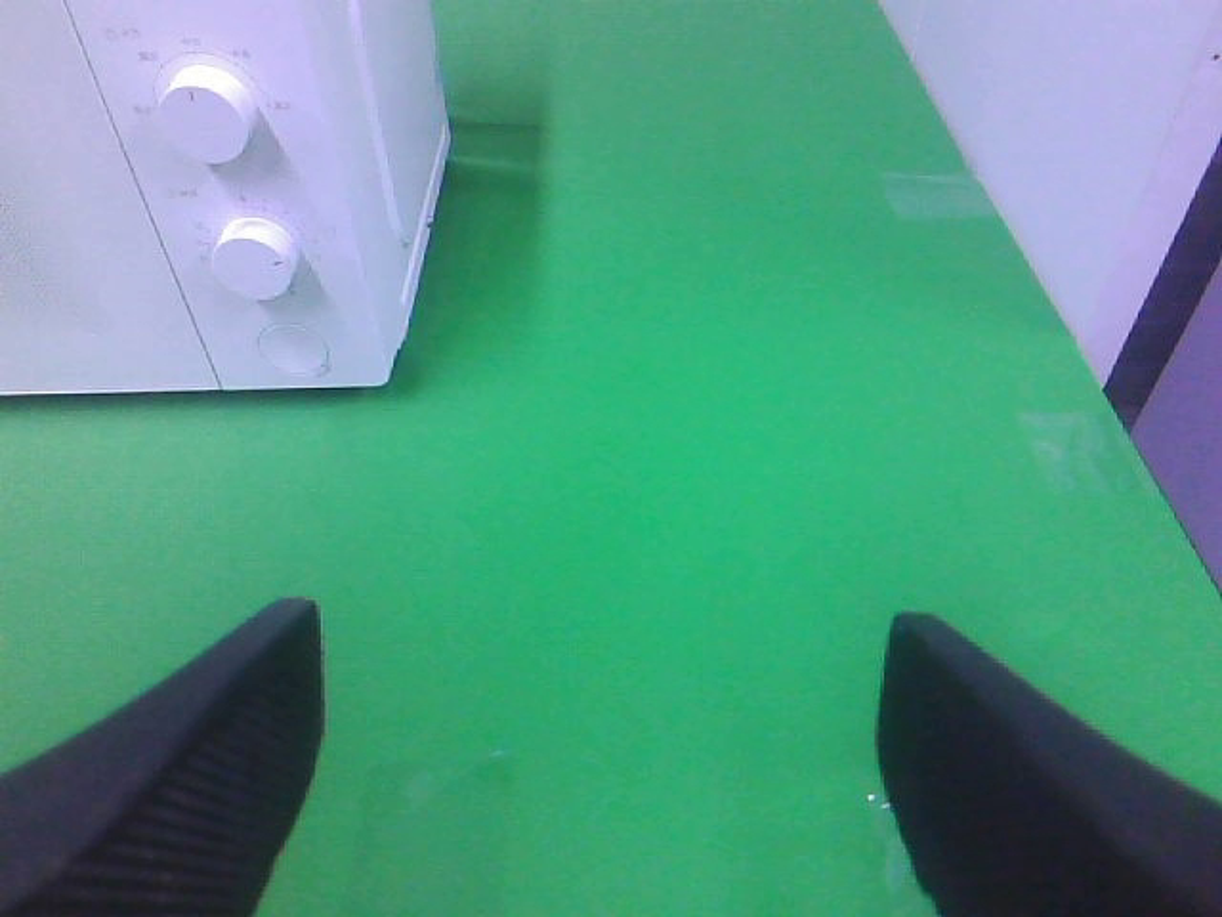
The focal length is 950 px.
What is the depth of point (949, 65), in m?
0.743
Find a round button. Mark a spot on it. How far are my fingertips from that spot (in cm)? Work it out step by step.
Where the fingertips would meet: pixel (613, 673), depth ~ 12.0 cm
Round button: pixel (256, 249), depth ~ 44.2 cm
Ahead = object depth - fingertip depth = 44.2 - 12.0 = 32.2 cm
Right of the fingertips ~ -16.3 cm
Down from the fingertips ~ -11.2 cm
Total distance = sqrt(ahead**2 + right**2 + down**2) = sqrt(32.2**2 + (-16.3)**2 + (-11.2)**2) = 37.8 cm
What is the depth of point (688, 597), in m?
0.447
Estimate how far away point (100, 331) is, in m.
0.495
